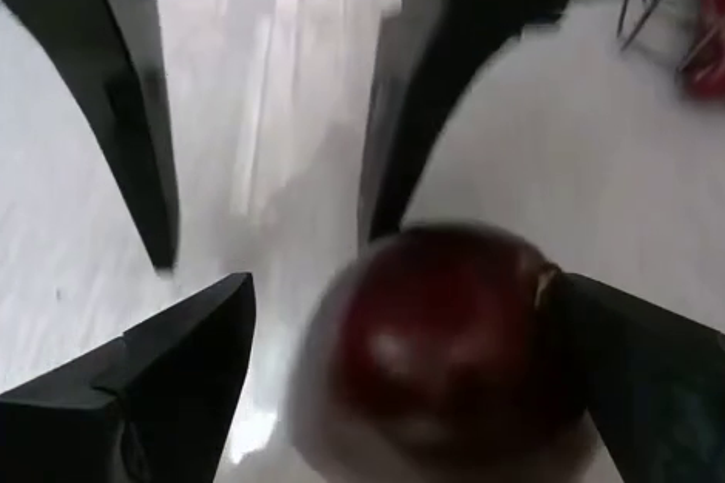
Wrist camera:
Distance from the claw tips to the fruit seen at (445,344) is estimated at 0.019 m.
